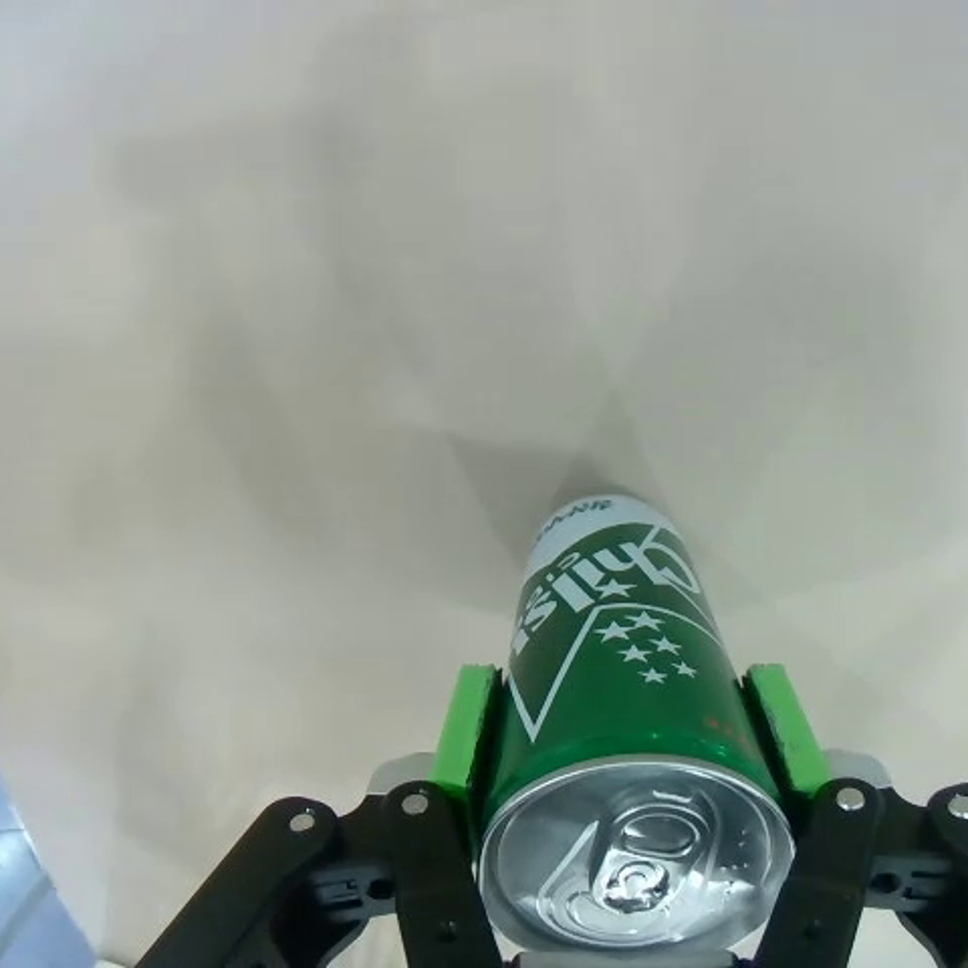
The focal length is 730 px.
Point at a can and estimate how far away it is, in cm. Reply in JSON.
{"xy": [638, 835], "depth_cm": 10.2}
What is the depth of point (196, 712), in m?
0.255
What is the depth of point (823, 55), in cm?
18.6
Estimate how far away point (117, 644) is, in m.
0.248
